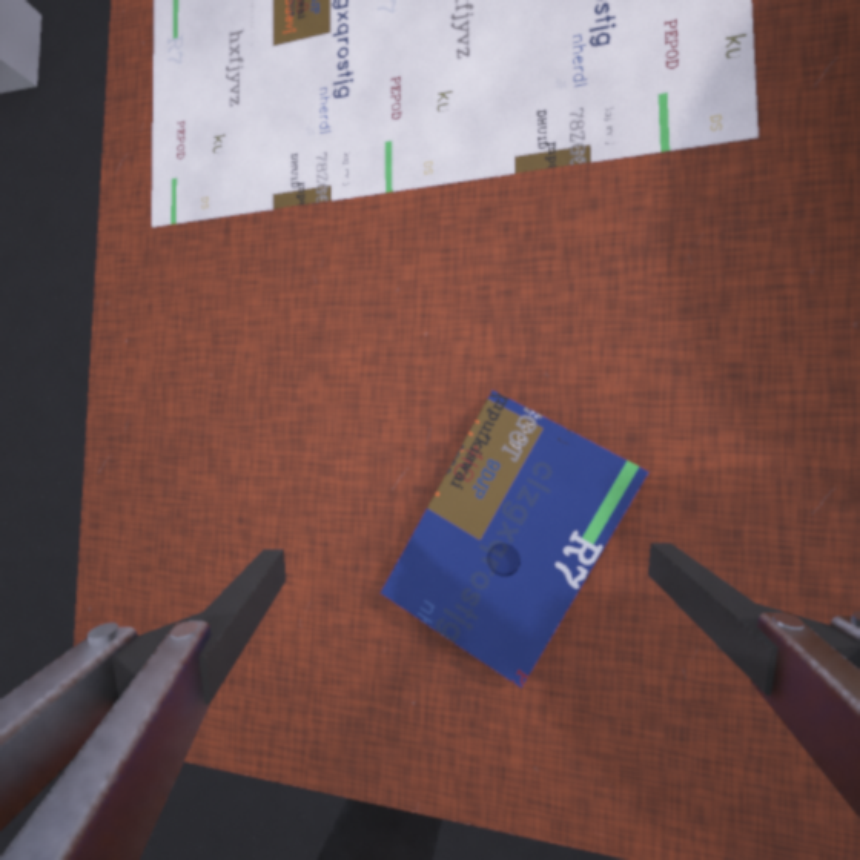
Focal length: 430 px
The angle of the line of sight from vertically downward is 13°.
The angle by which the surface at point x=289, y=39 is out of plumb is 90°.
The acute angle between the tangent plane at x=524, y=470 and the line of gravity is 90°.
